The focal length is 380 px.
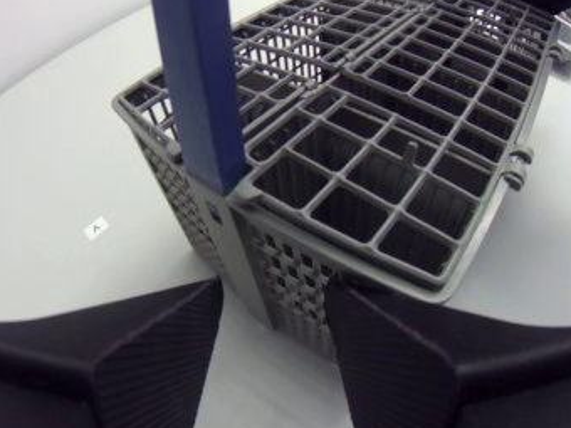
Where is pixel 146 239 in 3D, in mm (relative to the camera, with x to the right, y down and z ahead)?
(-94, 18, 248)

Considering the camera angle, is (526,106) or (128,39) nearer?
(526,106)

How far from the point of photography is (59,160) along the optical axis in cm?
31.2

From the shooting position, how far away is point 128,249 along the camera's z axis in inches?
9.61

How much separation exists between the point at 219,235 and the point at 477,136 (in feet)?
0.33

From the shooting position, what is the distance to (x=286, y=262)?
12.2 centimetres

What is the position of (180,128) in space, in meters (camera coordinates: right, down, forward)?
(-0.031, -0.025, 0.107)

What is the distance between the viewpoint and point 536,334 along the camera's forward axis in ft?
0.16

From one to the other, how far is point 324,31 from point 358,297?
13.2cm

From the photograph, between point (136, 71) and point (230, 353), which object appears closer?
point (230, 353)

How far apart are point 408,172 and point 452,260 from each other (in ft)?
0.11

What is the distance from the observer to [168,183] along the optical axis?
0.548 feet

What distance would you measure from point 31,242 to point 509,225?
0.35m

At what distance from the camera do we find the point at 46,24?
0.44m

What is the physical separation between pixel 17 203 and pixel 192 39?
30.1 centimetres

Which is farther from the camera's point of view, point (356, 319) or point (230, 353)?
point (230, 353)

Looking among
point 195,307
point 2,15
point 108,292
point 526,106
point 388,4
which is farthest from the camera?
point 2,15

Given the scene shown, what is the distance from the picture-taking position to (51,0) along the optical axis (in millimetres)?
425

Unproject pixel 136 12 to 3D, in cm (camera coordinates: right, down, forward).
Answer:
(-24.0, -32.3, 52.0)

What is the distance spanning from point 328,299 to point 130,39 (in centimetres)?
49.1

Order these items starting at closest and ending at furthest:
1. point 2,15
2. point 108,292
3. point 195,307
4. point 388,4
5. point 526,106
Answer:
point 195,307 → point 526,106 → point 388,4 → point 108,292 → point 2,15

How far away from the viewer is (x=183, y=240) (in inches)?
9.65

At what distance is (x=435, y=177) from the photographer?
10.8cm
